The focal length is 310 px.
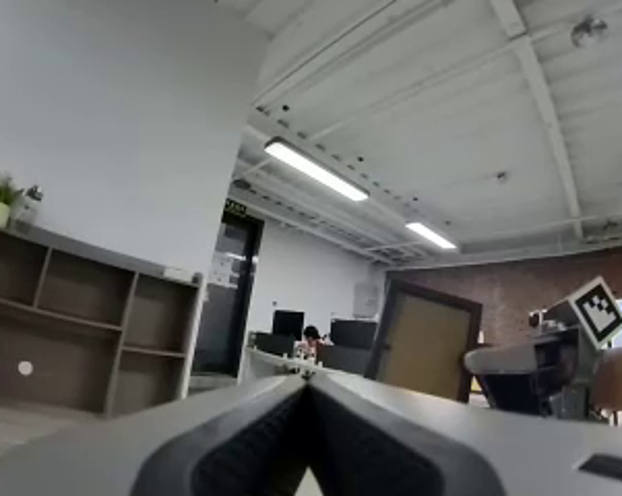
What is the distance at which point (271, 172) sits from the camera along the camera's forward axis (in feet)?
11.12

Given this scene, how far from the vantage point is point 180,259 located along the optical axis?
4.217ft

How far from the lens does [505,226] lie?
428.2 centimetres

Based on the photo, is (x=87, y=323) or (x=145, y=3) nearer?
(x=87, y=323)

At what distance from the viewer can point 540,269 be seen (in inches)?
175.97

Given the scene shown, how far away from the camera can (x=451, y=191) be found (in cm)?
352.6

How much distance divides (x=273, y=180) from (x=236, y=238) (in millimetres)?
899

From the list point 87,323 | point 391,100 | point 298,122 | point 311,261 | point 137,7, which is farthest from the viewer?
point 311,261

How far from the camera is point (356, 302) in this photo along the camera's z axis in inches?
208.34

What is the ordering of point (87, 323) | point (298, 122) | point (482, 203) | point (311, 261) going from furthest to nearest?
1. point (311, 261)
2. point (482, 203)
3. point (298, 122)
4. point (87, 323)

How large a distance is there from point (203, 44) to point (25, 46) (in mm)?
876

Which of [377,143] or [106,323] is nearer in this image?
[106,323]

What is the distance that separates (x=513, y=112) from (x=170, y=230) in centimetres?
256.3

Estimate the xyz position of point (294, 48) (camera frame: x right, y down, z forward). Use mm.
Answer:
(-93, -1335, 1848)

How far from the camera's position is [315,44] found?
179.5 centimetres

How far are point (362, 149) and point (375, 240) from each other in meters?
2.27

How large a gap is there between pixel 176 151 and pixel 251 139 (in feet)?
5.38

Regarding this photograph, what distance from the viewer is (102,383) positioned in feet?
3.24

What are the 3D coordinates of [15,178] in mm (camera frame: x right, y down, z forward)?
(-1051, -233, 821)

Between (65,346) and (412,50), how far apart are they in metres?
2.40

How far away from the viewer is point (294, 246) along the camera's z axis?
14.510 ft

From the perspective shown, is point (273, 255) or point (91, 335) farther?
point (273, 255)

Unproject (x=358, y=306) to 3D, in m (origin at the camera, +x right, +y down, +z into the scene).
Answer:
(0.816, 1.010, 5.306)
